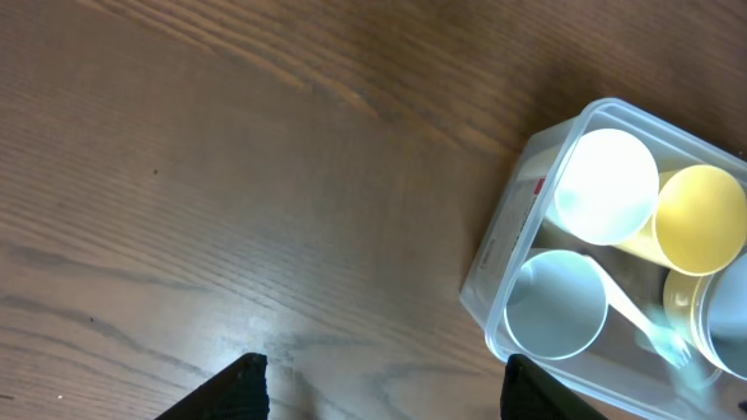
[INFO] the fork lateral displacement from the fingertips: Right by 10.8 inches
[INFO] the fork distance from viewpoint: 15.1 inches
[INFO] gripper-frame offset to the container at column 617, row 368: Right by 9.0 inches; down by 8.6 inches; forward by 8.7 inches
